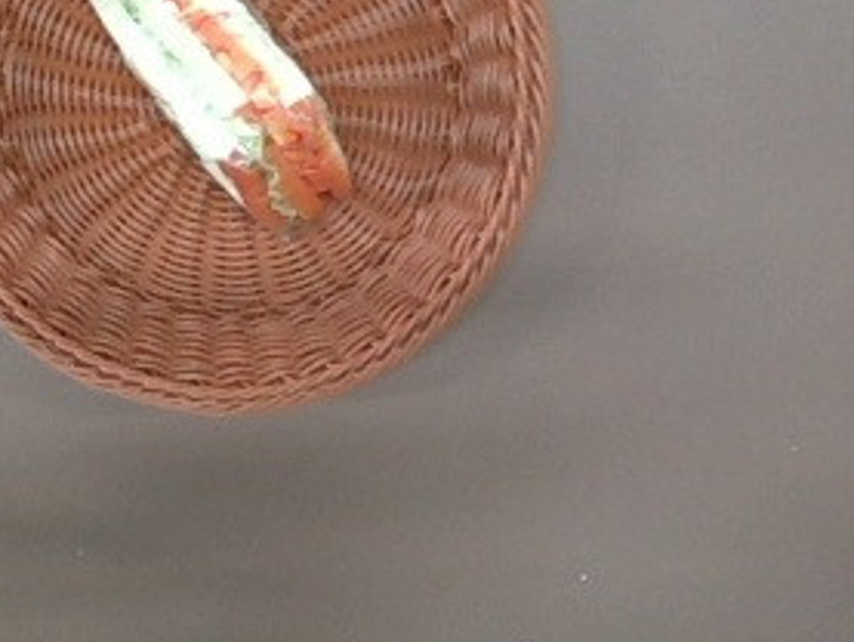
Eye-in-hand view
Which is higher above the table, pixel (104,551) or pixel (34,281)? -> pixel (34,281)
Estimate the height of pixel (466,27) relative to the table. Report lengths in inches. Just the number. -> 1.0
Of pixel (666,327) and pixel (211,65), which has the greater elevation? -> pixel (211,65)
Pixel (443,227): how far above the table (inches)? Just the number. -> 1.2
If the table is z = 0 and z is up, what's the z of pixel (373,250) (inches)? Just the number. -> 0.6
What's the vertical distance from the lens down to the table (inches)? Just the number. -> 23.6
